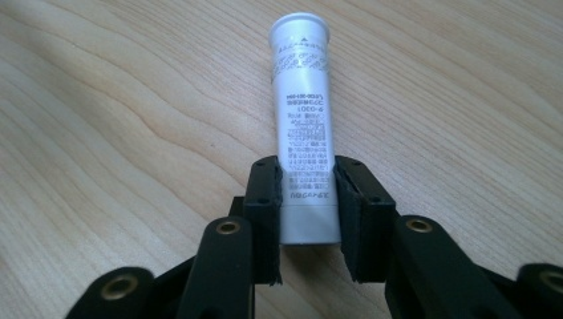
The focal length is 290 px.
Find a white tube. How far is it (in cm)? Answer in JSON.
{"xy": [304, 133], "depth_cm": 8.5}
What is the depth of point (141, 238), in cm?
10.7
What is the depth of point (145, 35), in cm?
14.5
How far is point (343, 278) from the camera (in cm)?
10.2
